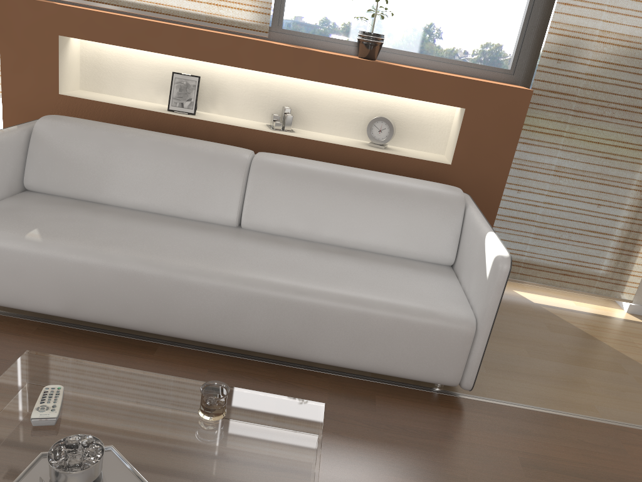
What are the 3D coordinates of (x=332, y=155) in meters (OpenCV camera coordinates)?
(0.07, -0.49, 3.15)

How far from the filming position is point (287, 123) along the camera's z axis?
3.22 metres

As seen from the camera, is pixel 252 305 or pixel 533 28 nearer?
pixel 252 305

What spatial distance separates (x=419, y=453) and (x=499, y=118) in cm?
188

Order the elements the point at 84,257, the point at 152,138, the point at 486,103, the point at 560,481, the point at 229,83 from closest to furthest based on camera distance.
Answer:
1. the point at 560,481
2. the point at 84,257
3. the point at 152,138
4. the point at 486,103
5. the point at 229,83

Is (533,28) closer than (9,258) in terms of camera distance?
No

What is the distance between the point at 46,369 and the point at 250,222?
48.9 inches

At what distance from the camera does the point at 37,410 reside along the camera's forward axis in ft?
4.57

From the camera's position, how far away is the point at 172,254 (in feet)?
7.34

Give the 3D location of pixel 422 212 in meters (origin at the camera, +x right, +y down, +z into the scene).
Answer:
(0.48, -0.14, 2.64)

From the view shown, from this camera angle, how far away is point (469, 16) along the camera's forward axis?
3177mm

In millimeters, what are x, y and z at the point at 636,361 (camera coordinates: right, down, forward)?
(1635, 625, 2881)

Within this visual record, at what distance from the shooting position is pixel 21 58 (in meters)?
3.07

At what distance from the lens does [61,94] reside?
3129 mm

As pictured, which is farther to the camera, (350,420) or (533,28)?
(533,28)

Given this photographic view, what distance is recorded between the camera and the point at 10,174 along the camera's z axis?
2.56 meters

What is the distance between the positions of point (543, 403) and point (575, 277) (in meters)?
1.28

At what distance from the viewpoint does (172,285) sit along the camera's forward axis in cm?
216

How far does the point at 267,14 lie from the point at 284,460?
238cm

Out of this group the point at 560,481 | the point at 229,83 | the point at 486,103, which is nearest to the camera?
the point at 560,481

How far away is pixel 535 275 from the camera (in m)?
3.42

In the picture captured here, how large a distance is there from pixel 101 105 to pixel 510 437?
2676mm

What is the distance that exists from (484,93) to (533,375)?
147 centimetres
